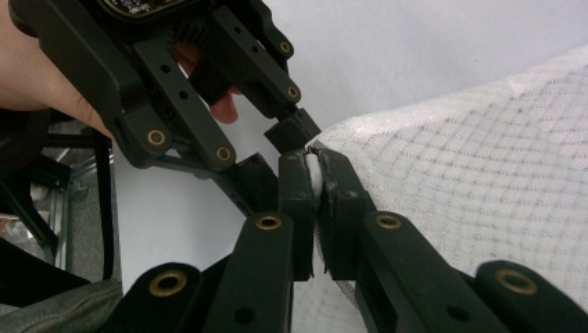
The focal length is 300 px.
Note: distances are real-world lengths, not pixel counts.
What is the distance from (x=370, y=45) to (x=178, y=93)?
15.7 centimetres

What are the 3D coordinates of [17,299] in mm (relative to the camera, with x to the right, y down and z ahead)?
(-265, 127, 288)

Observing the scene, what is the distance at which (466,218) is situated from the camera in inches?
5.56

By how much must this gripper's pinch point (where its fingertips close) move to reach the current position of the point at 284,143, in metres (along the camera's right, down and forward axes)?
(-0.013, -0.017, 0.031)

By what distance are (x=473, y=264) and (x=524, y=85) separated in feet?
0.353

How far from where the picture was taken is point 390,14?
221 millimetres

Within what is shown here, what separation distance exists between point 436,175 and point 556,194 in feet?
0.166

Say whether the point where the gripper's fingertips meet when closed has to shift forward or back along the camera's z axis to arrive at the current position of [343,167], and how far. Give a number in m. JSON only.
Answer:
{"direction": "back", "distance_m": 0.023}

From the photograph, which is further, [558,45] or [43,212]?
[43,212]

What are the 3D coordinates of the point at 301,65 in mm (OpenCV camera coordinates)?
(6, -75, 225)

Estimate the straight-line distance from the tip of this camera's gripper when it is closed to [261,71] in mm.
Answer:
57

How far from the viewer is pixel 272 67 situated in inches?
5.31

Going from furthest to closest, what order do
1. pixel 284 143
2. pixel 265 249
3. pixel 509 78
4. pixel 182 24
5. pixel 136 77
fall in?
pixel 509 78 > pixel 284 143 > pixel 182 24 > pixel 136 77 > pixel 265 249

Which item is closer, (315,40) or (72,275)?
(315,40)

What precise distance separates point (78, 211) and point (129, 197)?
1166 mm

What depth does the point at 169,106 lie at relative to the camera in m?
0.104

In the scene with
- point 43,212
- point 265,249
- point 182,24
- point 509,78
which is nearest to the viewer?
point 265,249

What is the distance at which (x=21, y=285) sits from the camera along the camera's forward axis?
0.948ft

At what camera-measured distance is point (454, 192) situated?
15.1cm

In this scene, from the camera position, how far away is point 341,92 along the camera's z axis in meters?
0.202

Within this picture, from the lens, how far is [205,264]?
0.580 feet

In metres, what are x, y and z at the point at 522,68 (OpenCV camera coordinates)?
(0.132, -0.056, 0.172)

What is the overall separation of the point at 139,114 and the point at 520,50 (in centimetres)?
20.8

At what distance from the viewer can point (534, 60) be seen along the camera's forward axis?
17.2cm

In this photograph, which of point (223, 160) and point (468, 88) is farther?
point (468, 88)

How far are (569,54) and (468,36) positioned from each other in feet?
0.174

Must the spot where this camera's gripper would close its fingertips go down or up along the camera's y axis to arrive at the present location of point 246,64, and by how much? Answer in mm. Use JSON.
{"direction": "up", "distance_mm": 51}
